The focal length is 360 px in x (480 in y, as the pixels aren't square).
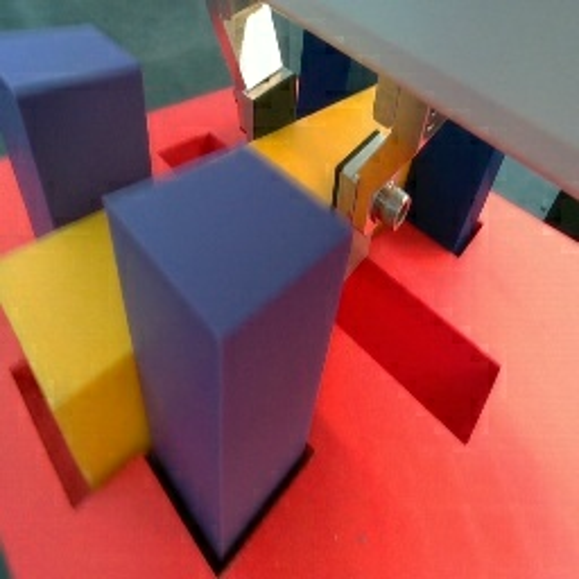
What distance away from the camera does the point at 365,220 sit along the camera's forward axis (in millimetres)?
111

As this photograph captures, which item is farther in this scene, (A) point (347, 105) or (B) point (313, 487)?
(A) point (347, 105)

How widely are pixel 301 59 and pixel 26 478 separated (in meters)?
0.17

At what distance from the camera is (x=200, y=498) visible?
0.255 ft

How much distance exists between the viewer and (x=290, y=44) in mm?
404

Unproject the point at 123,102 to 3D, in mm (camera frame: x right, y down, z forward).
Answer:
(-43, -38, 95)

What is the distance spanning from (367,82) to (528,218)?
0.10 meters

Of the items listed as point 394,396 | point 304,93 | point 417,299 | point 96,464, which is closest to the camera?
point 96,464

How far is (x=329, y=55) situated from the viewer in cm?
17.2

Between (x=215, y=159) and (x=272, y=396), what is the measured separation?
35 mm

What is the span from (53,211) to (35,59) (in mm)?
28

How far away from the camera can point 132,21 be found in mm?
292

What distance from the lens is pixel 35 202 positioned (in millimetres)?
102

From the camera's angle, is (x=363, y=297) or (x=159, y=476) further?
(x=363, y=297)

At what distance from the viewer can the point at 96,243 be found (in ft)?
0.30

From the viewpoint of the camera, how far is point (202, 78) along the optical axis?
33.1 centimetres

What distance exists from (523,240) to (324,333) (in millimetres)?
154

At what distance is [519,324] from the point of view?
0.14 m

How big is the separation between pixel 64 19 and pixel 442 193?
0.932 feet

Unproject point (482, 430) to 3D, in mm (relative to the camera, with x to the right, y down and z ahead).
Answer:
(62, 32, 108)

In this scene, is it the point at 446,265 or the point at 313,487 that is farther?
the point at 446,265

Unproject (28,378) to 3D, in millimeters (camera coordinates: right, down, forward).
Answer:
(-76, 20, 105)

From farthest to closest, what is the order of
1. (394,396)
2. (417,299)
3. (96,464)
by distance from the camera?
(417,299) → (394,396) → (96,464)
